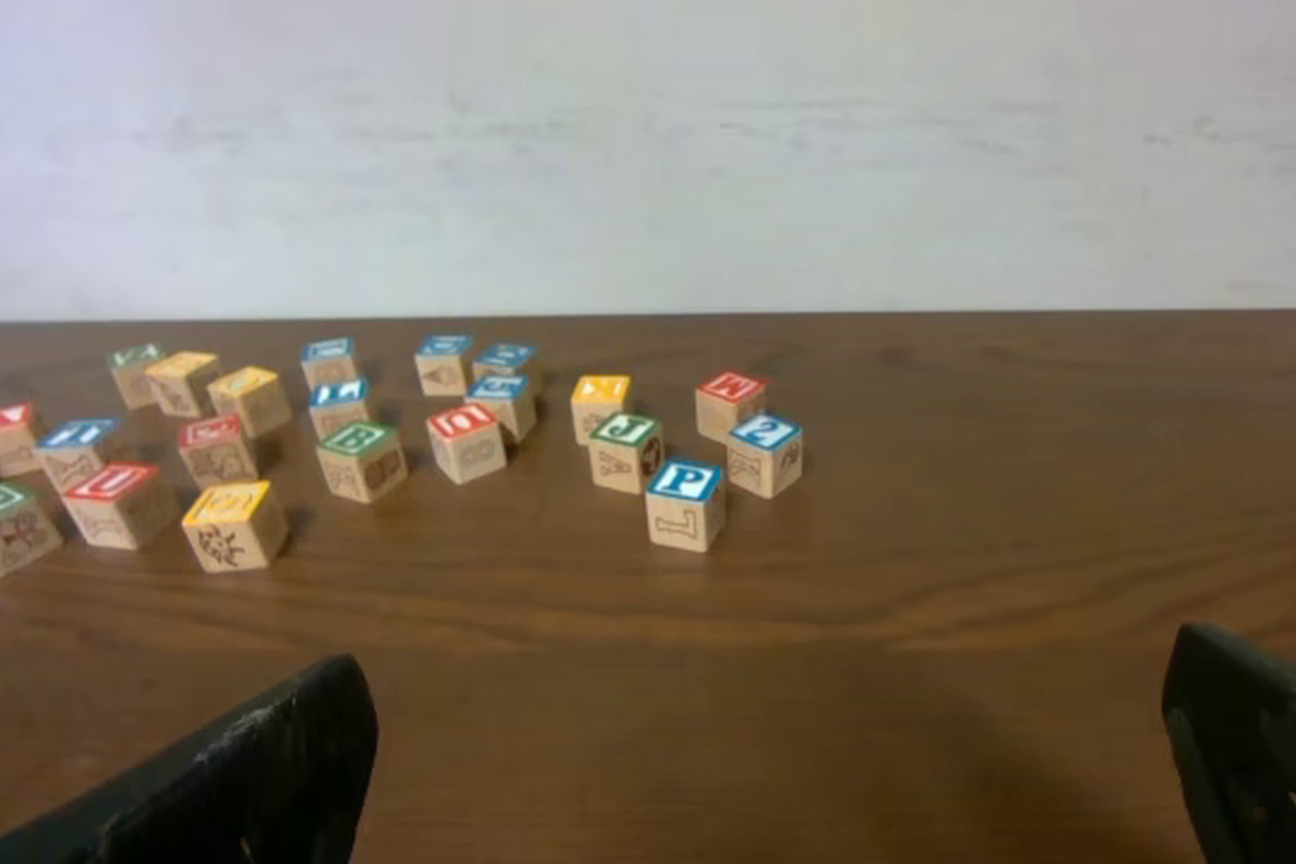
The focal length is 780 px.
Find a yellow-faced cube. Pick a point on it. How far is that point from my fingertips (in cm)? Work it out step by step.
Where the fingertips would meet: pixel (748, 714), depth ≈ 9.5 cm
Yellow-faced cube: pixel (234, 524), depth ≈ 35.3 cm
Ahead = object depth − fingertip depth = 35.3 − 9.5 = 25.8 cm
Right of the fingertips ≈ -23.6 cm
Down from the fingertips ≈ 0.9 cm
Straight-line distance = √(ahead² + right² + down²) = √(25.8² + (-23.6)² + 0.9²) = 35.0 cm
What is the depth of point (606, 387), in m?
0.453
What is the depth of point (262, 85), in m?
0.539
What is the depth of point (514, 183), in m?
0.573
